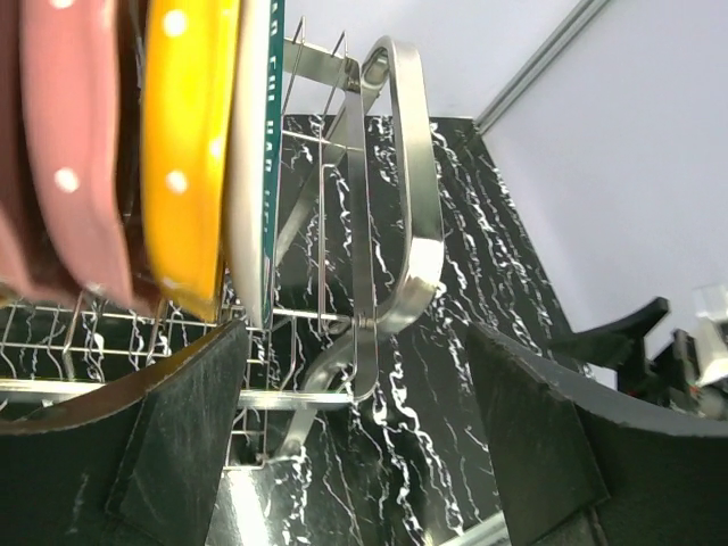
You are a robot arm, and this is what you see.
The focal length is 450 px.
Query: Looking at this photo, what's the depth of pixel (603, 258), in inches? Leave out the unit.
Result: 31.2
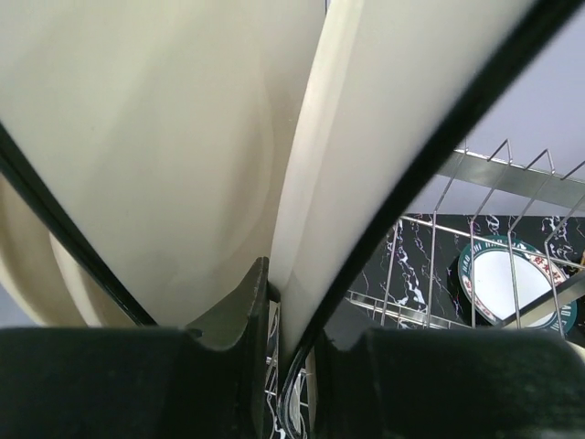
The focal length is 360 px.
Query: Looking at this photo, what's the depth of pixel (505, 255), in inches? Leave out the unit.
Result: 26.2
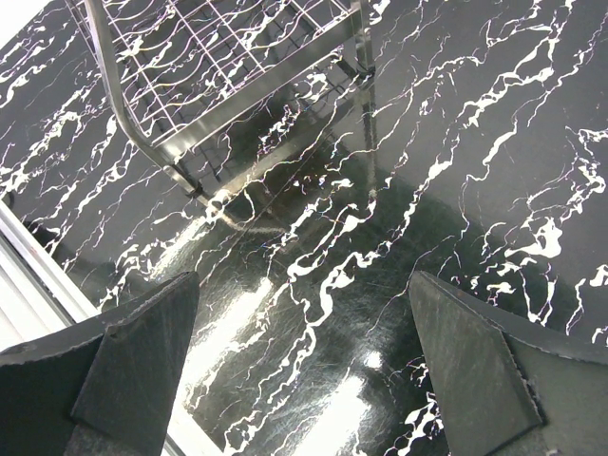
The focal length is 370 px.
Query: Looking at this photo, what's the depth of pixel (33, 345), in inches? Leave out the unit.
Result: 3.0
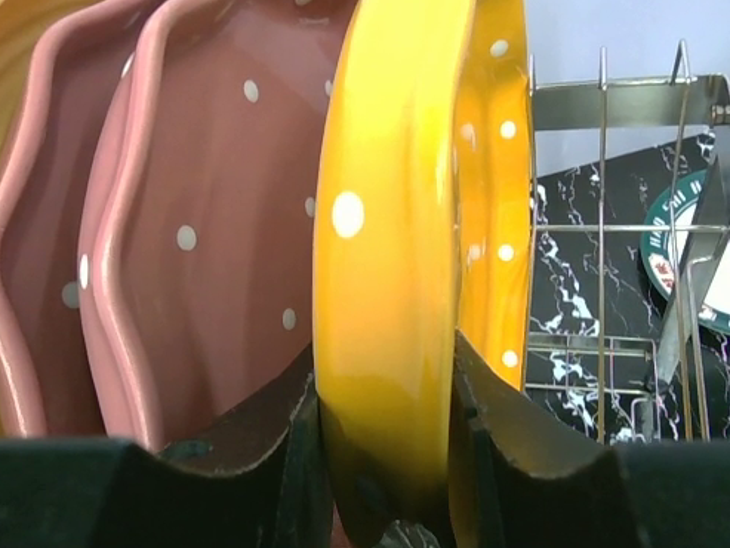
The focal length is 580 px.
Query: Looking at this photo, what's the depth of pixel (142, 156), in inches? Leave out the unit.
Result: 4.2
